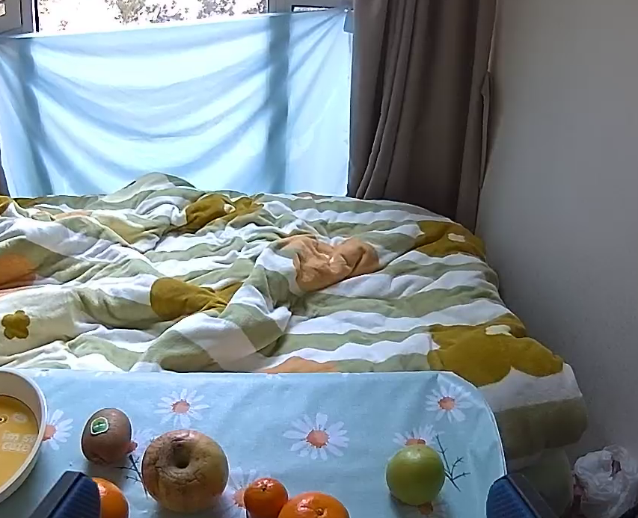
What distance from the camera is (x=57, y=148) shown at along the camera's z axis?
1.51m

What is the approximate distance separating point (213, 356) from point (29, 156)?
4.452 ft

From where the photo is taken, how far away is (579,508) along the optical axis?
684mm

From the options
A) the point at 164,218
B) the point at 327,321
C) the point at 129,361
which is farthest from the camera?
the point at 164,218

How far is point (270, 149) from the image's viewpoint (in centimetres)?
163.9

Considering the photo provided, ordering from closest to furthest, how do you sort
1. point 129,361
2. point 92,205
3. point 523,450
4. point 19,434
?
point 19,434, point 523,450, point 129,361, point 92,205

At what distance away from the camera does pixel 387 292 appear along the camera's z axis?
39.61 inches

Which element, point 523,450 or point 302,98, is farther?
point 302,98

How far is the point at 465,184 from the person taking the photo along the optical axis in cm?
147.4

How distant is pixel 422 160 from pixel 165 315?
104.0cm

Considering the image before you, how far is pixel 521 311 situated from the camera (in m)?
1.19

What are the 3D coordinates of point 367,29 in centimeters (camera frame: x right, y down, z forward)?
(15.7, -72.4, 130.3)

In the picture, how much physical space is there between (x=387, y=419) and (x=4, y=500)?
0.40 m

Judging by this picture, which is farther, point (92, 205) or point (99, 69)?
point (99, 69)

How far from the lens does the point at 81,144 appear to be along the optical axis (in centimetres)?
152.0

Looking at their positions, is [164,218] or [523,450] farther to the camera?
[164,218]

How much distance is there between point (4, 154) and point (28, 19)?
0.53 m

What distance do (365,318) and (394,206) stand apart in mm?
594

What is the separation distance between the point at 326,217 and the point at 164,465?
1055mm

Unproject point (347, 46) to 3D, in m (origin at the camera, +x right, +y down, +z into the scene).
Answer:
(0.106, -0.749, 1.486)

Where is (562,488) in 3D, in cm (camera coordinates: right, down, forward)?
(44.2, 37.9, 65.4)

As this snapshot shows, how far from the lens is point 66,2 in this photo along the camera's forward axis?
1292 mm

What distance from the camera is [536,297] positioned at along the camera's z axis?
3.635ft
